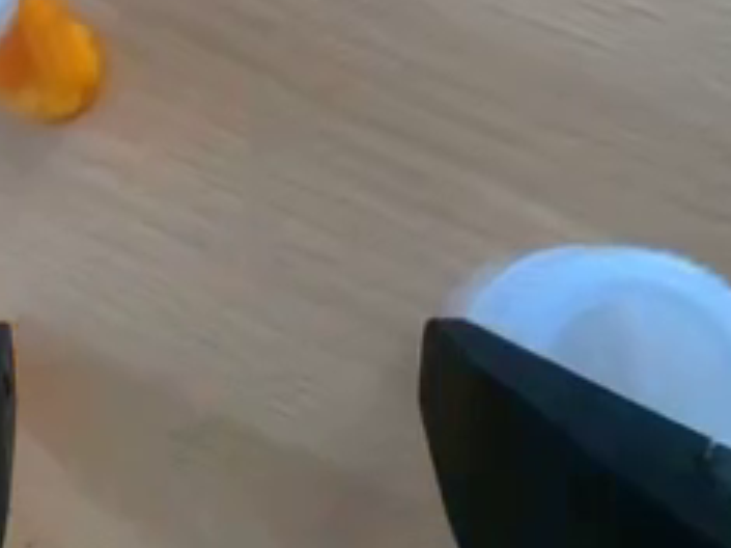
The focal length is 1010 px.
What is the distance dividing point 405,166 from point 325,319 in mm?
30

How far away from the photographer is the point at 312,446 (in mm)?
180

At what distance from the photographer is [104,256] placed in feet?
0.590

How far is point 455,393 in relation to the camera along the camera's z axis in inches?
4.03

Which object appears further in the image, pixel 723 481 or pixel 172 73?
pixel 172 73

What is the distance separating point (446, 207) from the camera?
0.592 ft

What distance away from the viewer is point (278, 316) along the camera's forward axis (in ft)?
0.591

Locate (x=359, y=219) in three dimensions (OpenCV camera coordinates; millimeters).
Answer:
(-2, -10, 180)

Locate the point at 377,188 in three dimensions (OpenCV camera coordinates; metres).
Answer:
(0.001, -0.015, 0.180)

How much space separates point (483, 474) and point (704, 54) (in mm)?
109

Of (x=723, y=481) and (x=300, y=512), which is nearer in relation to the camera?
(x=723, y=481)

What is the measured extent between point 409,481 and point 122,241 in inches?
2.55

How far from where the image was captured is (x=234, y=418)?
0.180m

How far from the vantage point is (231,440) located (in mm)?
180

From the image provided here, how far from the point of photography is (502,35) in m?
0.181

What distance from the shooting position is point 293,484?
0.180m

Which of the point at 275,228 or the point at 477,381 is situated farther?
the point at 275,228

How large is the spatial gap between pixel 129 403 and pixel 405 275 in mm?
54

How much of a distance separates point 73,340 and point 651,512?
5.03 inches

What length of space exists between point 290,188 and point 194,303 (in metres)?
0.027

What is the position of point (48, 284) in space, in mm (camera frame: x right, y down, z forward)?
(-59, 2, 180)
